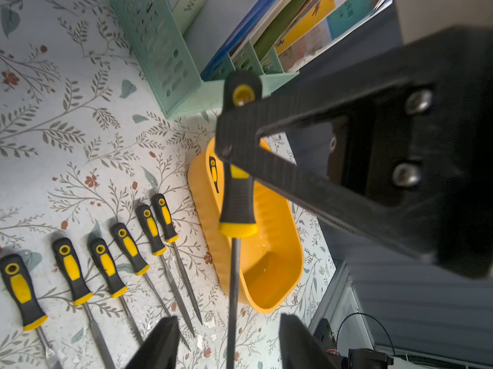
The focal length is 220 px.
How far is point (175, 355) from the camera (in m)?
0.094
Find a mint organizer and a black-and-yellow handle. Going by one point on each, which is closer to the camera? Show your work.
Mint organizer: pixel (185, 95), depth ≈ 29.2 cm
Black-and-yellow handle: pixel (16, 277), depth ≈ 18.3 cm
Comparison: 18.3 < 29.2
Answer: black-and-yellow handle
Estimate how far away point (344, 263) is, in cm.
65.1
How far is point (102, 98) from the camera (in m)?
0.272
